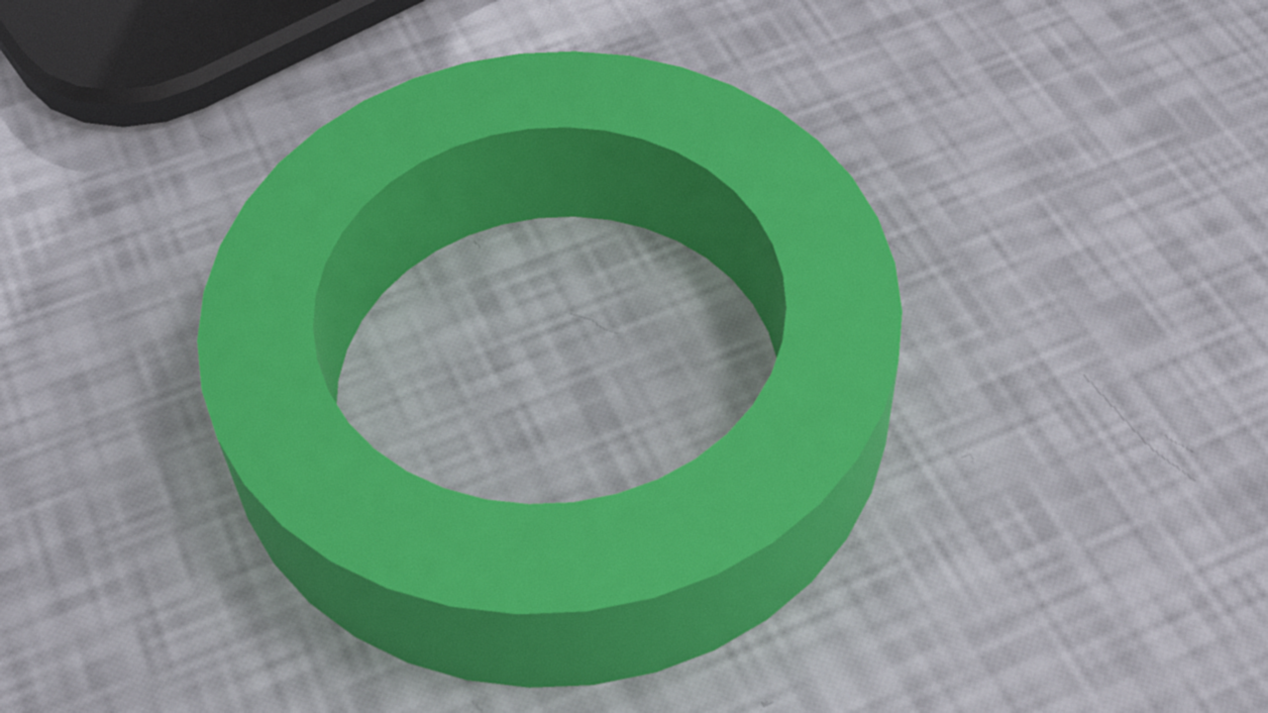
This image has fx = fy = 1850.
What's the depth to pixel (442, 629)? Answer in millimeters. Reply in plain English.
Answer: It's about 273 mm away.
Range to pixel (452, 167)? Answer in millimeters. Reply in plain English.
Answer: Its depth is about 321 mm.
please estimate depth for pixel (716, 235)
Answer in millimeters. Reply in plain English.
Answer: Roughly 325 mm from the viewpoint.
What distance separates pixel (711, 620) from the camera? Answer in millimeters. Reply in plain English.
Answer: Roughly 279 mm from the viewpoint.
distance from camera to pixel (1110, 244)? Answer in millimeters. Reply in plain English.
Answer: 332 mm.
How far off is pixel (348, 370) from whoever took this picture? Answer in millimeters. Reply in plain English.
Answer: 320 mm.
